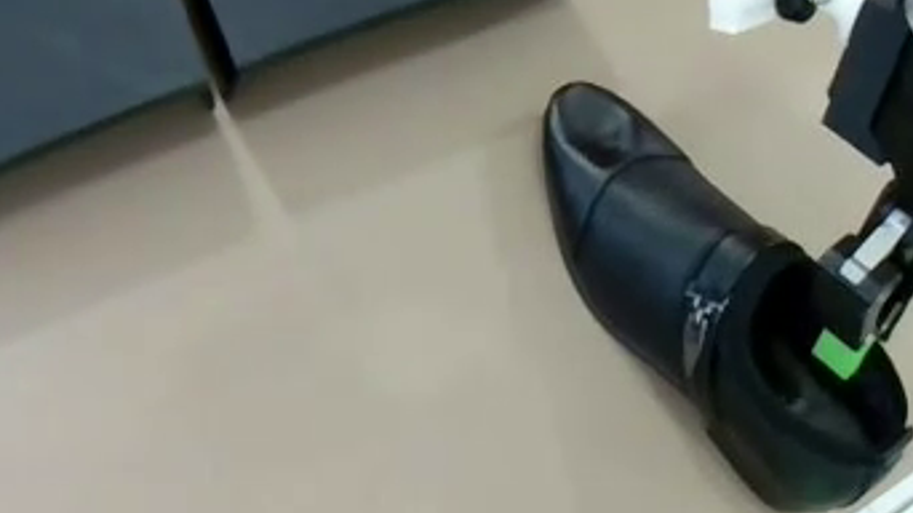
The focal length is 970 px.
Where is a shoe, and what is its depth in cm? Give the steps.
Position in the image: (703, 289)
Edges: (642, 356), (776, 234)
Apparent size = sqrt((776 - 642)**2 + (356 - 234)**2) = 181 px
Actual size ~ 9.4 cm
Distance from the camera = focal length * actual size / apparent size = 970 * 9.4 / 181 = 50.4 cm
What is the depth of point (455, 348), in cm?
50.9
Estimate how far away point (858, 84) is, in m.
0.34
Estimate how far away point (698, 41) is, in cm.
59.5
